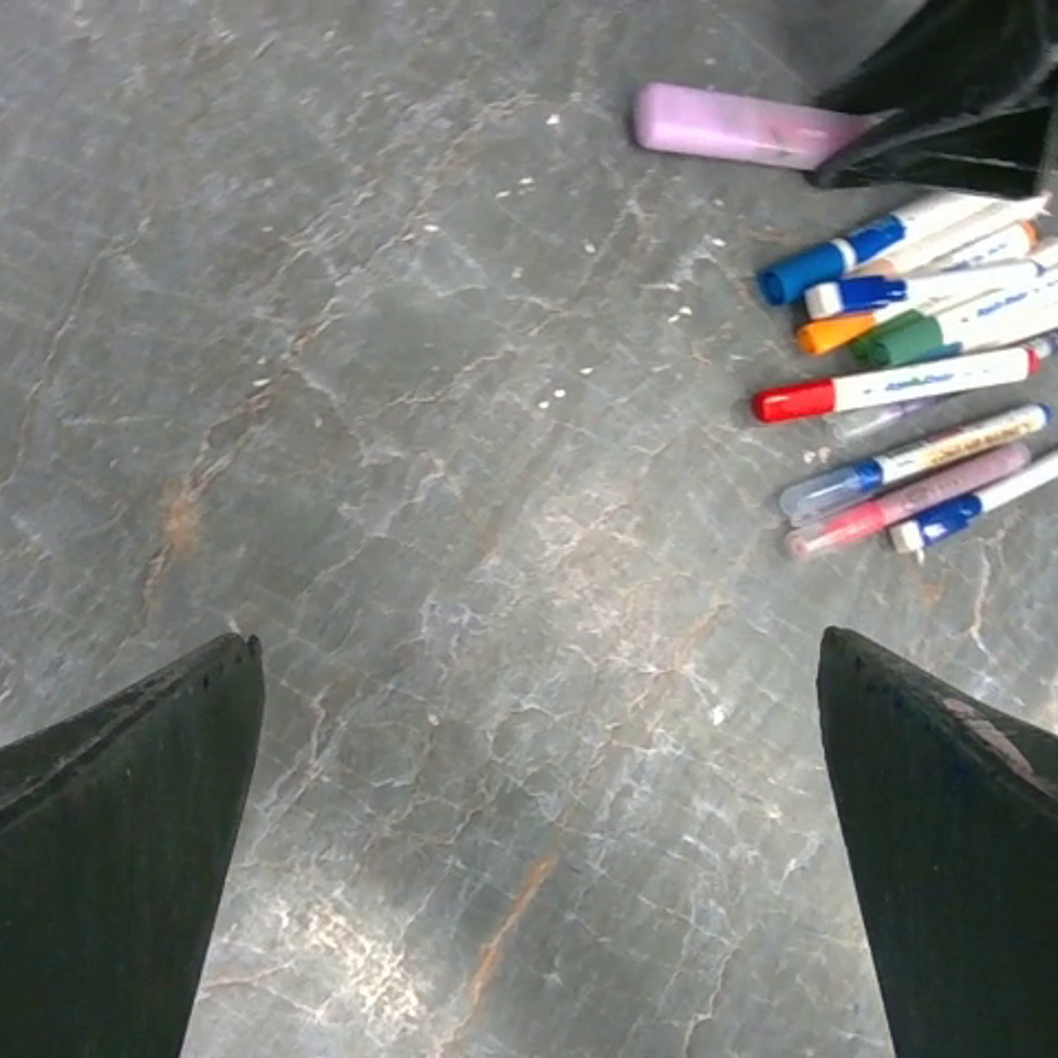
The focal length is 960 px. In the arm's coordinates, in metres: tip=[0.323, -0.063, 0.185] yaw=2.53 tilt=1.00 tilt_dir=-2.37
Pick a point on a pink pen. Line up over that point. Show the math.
Pink pen: pixel (699, 122)
Where the gripper would land: (396, 633)
Gap right in the image ~ 0.104 m
Gap up in the image ~ 0.183 m
Image right, in the arm's axes = (cos(yaw), sin(yaw)) = (cos(2.53), sin(2.53)) = (-0.819, 0.574)
Image up, in the arm's axes = (-sin(yaw), cos(yaw)) = (-0.574, -0.819)
Move = gap right * image right + gap up * image up = 0.104 * (-0.819, 0.574) + 0.183 * (-0.574, -0.819) = (-0.190, -0.090) m
Goal = tip + move = (0.323, -0.063) + (-0.190, -0.090) = (0.133, -0.153) m
Length of the move = sqrt((-0.190)**2 + (-0.090)**2) = 0.210 m
Already lined up (within 0.02 m)? 0.210 >= 0.02, so no
